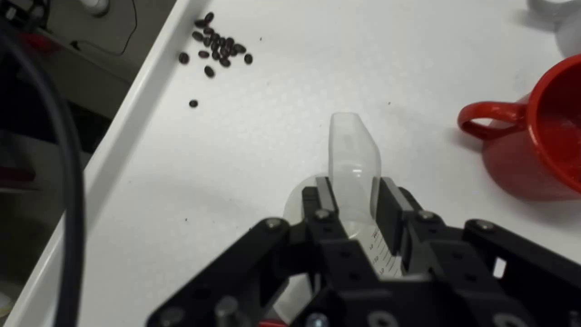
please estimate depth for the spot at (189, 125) about 325 millimetres
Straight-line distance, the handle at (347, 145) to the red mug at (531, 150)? about 125 millimetres
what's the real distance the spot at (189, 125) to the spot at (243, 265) about 250 millimetres
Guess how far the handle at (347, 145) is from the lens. about 186 millimetres
